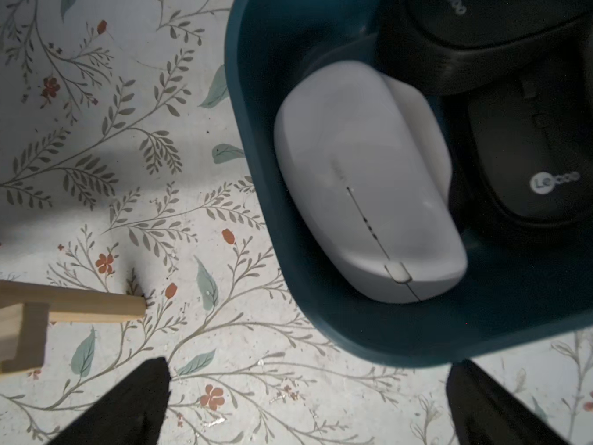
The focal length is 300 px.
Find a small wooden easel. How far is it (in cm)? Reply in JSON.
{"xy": [17, 314], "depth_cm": 10.6}
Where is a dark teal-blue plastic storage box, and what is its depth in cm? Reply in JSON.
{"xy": [253, 85], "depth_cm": 12.8}
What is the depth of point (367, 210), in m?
0.12
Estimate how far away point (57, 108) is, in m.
0.19
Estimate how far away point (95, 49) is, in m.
0.19
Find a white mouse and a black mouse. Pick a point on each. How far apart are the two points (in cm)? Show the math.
White mouse: pixel (363, 176), depth ≈ 11.3 cm
Black mouse: pixel (537, 163), depth ≈ 13.8 cm
Difference across the image ≈ 8.6 cm
Depth difference = 13.8 − 11.3 = 2.5 cm
Straight-line distance = √(difference across the image² + depth difference²) = √(8.6² + 2.5²) = 9.0 cm
